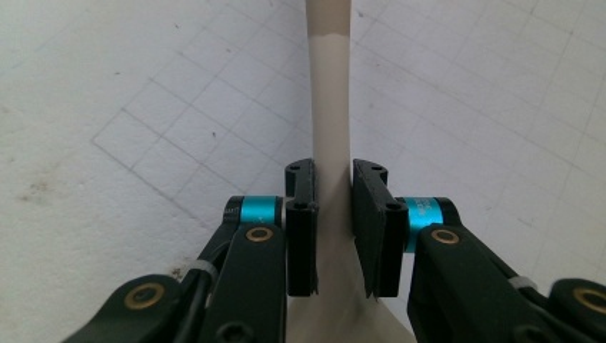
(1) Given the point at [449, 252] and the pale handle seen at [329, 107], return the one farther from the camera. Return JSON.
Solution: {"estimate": "pale handle seen at [329, 107]"}
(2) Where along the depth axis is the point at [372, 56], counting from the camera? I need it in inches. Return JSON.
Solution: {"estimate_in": 6.2}
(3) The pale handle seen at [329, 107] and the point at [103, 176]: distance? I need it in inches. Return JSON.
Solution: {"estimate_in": 4.0}
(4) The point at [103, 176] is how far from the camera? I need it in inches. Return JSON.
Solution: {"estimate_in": 5.0}
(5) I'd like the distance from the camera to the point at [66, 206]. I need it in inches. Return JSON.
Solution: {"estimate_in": 4.8}
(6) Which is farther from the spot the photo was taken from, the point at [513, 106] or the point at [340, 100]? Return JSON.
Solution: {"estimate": "point at [513, 106]"}
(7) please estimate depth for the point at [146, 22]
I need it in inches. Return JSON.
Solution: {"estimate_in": 6.2}
